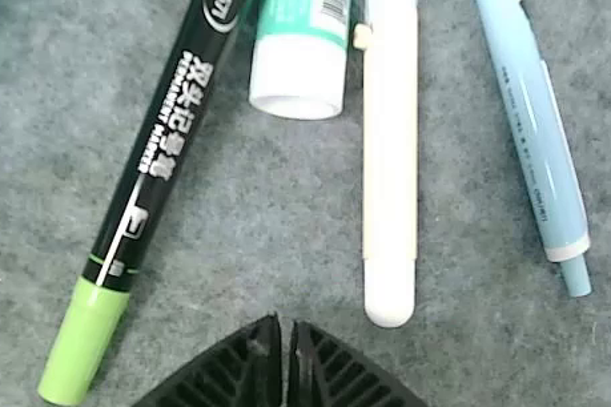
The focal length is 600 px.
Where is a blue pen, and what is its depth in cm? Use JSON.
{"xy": [529, 109], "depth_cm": 14.1}
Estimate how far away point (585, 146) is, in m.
0.151
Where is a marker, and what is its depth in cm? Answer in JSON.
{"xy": [160, 177], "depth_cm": 11.5}
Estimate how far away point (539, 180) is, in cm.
14.1
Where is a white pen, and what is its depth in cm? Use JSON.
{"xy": [390, 124], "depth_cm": 12.9}
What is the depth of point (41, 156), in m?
0.124
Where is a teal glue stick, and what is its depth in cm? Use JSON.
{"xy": [301, 16], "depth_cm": 11.8}
